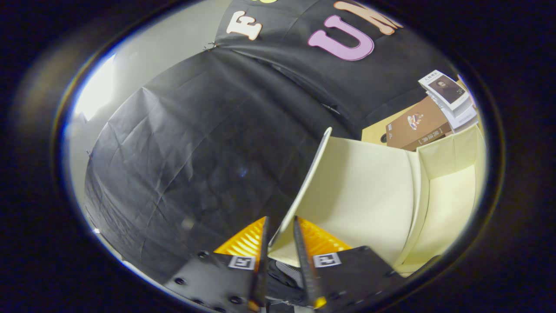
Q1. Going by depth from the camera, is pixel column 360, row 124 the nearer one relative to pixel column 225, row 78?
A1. No.

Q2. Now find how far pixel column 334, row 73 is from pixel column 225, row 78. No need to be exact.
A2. 63 cm.

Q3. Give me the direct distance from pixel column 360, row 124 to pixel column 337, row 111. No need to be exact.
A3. 19 cm.

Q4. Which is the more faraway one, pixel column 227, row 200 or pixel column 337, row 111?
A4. Pixel column 337, row 111.

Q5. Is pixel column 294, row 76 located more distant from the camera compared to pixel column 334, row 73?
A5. Yes.

